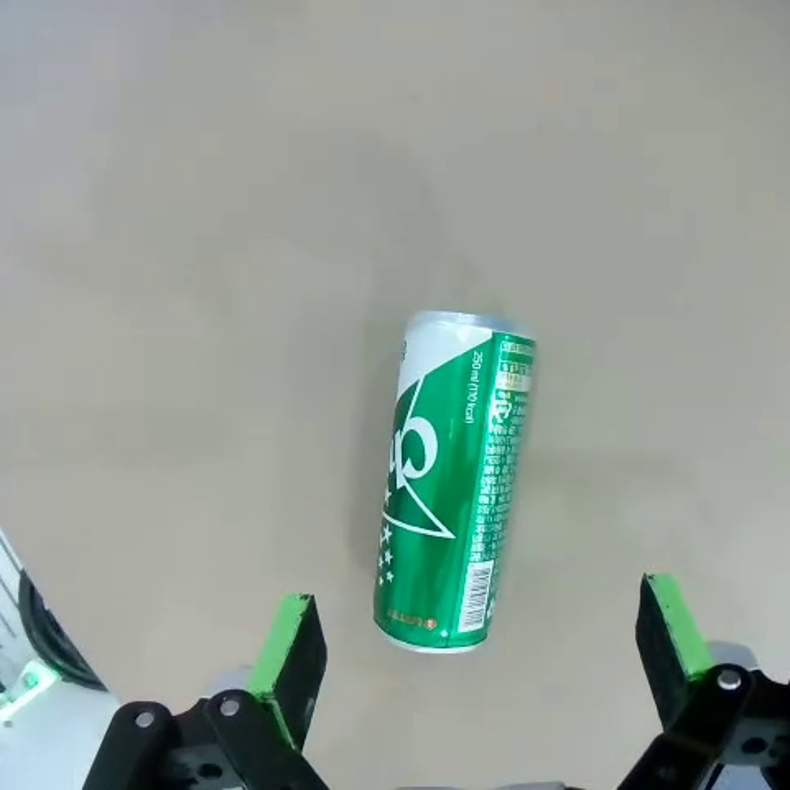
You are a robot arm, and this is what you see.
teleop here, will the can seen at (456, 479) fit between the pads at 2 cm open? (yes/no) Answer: no
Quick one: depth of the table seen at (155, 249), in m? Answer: 0.275 m
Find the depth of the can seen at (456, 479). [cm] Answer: 22.2 cm
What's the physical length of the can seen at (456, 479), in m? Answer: 0.137 m
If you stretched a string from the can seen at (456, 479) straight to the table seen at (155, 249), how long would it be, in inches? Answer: 7.6 in
